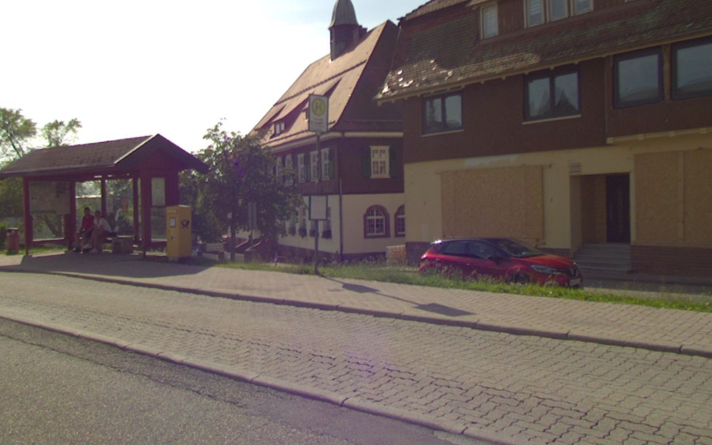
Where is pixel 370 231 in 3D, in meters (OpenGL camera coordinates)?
(0.77, -0.57, -40.41)

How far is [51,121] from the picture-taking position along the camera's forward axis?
7111 cm

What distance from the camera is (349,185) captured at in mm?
39054

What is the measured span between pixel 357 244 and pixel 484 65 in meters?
17.1

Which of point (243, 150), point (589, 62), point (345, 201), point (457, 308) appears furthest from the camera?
point (345, 201)

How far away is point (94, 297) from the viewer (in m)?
10.0

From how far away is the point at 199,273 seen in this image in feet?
41.0

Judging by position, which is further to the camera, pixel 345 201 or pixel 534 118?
pixel 345 201

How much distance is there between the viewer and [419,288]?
10.3 metres

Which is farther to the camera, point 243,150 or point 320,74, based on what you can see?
point 320,74

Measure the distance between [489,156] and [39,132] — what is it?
63105 millimetres

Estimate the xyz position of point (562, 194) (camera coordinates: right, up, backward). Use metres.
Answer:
(6.87, 0.95, -23.30)

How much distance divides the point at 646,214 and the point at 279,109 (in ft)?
134

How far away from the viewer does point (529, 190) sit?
950 inches

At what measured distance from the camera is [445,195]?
88.2ft

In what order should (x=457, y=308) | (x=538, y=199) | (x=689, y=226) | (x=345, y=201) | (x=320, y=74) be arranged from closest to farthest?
(x=457, y=308)
(x=689, y=226)
(x=538, y=199)
(x=345, y=201)
(x=320, y=74)

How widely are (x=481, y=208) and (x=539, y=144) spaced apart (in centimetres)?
324

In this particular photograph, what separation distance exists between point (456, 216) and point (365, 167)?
1368 centimetres

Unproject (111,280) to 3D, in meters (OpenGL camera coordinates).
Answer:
(-4.86, -1.12, -12.20)

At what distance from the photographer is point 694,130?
1972 centimetres

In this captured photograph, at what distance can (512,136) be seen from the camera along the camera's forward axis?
24529 mm

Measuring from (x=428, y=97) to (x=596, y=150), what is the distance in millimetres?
7385

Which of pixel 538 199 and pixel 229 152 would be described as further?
pixel 229 152
